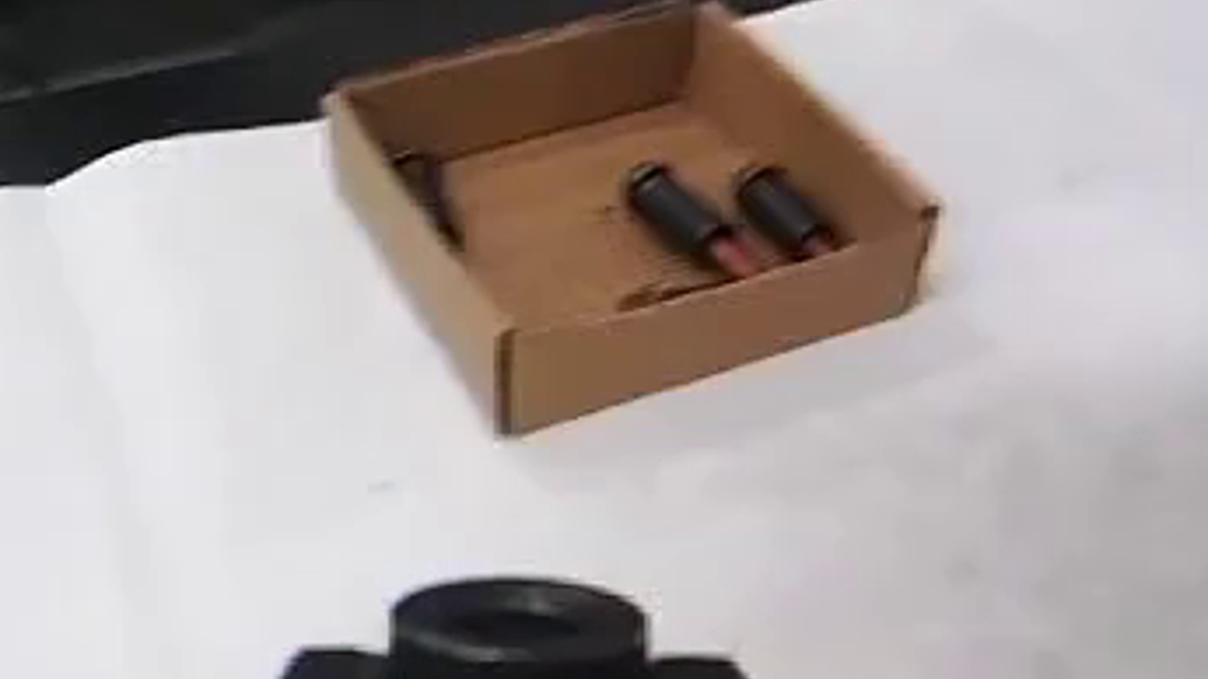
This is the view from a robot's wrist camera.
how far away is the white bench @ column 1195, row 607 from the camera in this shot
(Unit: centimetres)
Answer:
Its depth is about 46.8cm.
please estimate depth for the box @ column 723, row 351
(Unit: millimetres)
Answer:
Approximately 538mm.
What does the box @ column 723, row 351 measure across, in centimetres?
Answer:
Just about 16.4cm.
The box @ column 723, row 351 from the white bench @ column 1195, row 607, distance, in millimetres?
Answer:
That's roughly 153mm.
